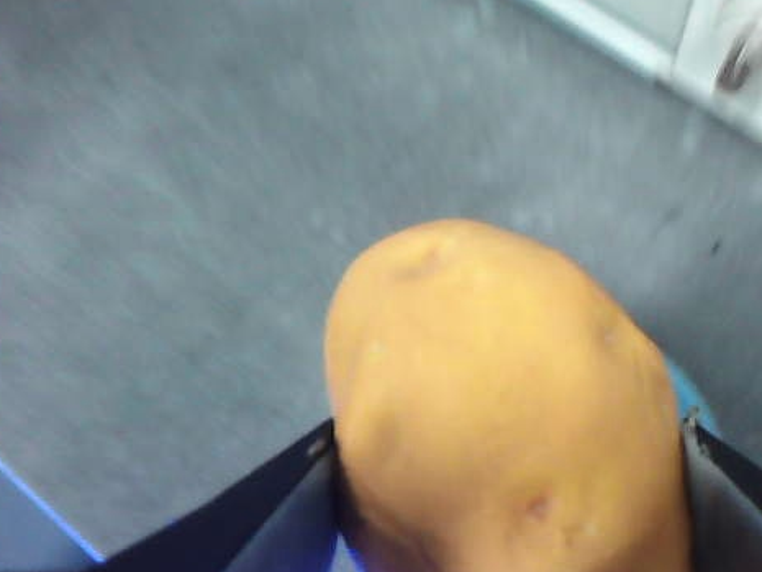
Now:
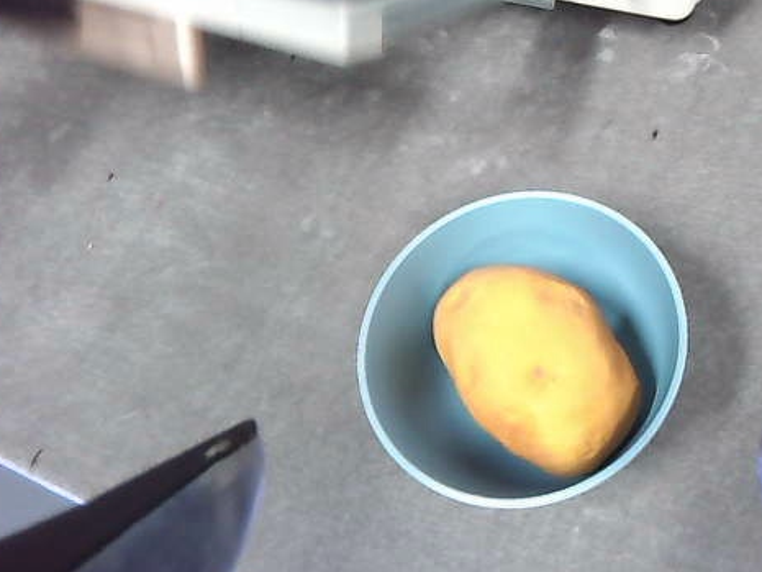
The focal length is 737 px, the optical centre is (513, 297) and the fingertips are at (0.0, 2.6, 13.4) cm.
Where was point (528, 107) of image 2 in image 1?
[590, 171]
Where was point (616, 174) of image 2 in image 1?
[666, 279]
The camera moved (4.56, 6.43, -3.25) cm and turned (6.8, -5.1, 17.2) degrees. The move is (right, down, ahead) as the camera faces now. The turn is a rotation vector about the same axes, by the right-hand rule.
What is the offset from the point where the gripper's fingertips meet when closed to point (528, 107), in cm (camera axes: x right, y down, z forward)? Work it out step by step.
Match in image 1: (590, 171)
Lens distortion: small
Without the rotation = (590, 171) rotated by (-6.8, 5.1, -17.2) degrees = (627, 231)
Parallax in y = 231 - 107 = 124 px
Pixels from centre = 231 - 297 = -66 px
Depth = (focal length × move down - pixels from centre × move ahead) / parallax = (737 × 6.43 - (-66) × (-3.25)) / 124 = (4738.91 - 214.5) / 124 = 4524.41 / 124 = 36.5 cm
Right of the camera = (x - centre x) × depth / focal length = (528 - 513) × 36.5 / 737 = 0.7 cm
Down from the camera = (y - centre y) × depth / focal length = (107 - 297) × 36.5 / 737 = -9.4 cm
From the fingertips = (right, down, depth) - fingertips = (0.7, -9.4, 36.5) - (0.0, 2.6, 13.4) = (0.7, -12.0, 23.1) cm
Between the fingers? no
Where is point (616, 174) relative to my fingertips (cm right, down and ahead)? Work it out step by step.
Match in image 1: (666, 279)
Lens distortion: small
Without the rotation = (666, 279) rotated by (-6.8, 5.1, -17.2) degrees = (736, 310)
Parallax in y = 310 - 174 = 136 px
Pixels from centre = 310 - 297 = 13 px
Depth = (focal length × move down - pixels from centre × move ahead) / parallax = (737 × 6.43 - 13 × (-3.25)) / 136 = (4738.91 - (-42.25)) / 136 = 4781.16 / 136 = 35.2 cm
Right of the camera = (x - centre x) × depth / focal length = (616 - 513) × 35.2 / 737 = 4.9 cm
Down from the camera = (y - centre y) × depth / focal length = (174 - 297) × 35.2 / 737 = -5.9 cm
From the fingertips = (right, down, depth) - fingertips = (4.9, -5.9, 35.2) - (0.0, 2.6, 13.4) = (4.9, -8.5, 21.8) cm
Between the fingers? no
